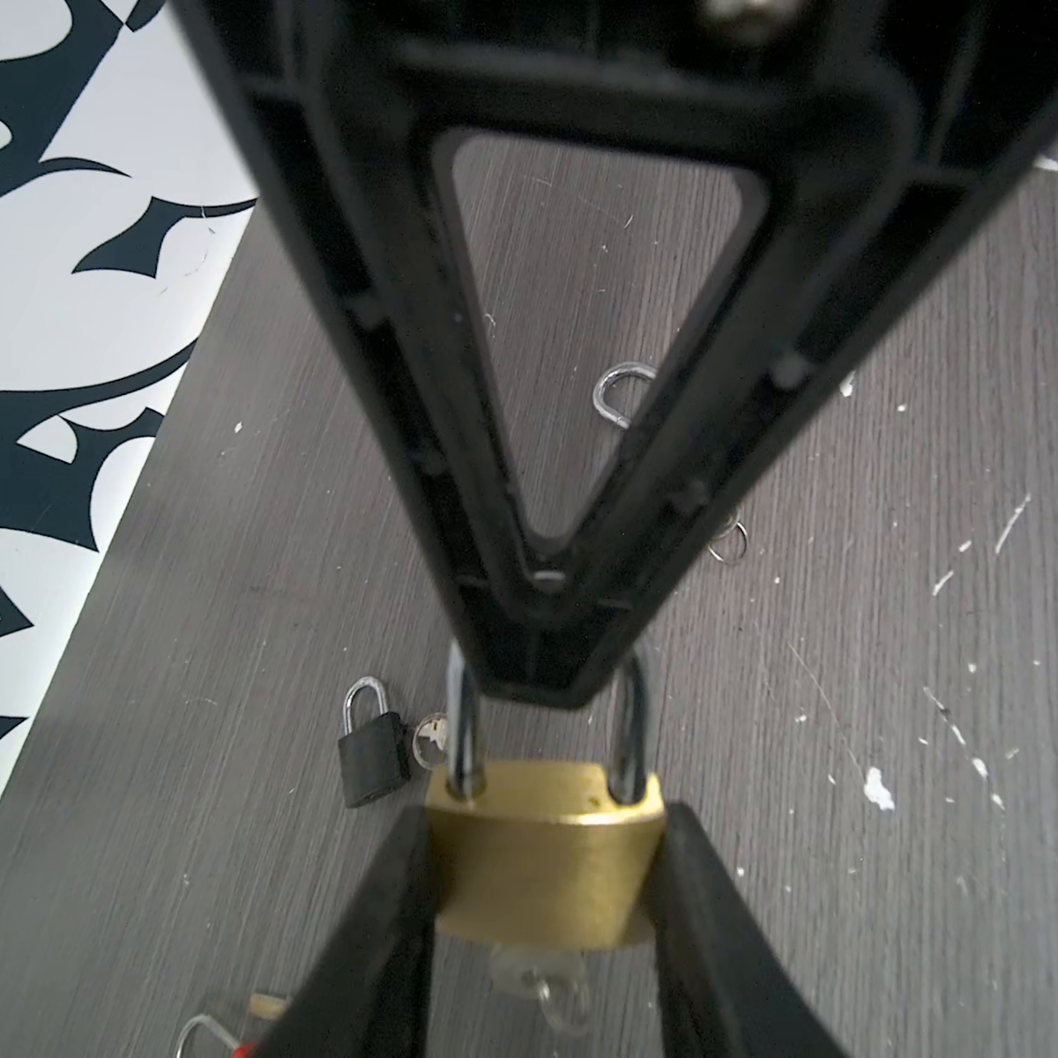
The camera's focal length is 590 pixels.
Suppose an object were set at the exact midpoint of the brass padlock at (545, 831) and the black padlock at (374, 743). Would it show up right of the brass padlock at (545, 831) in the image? No.
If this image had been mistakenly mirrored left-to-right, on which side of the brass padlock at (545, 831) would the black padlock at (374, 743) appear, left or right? Right.
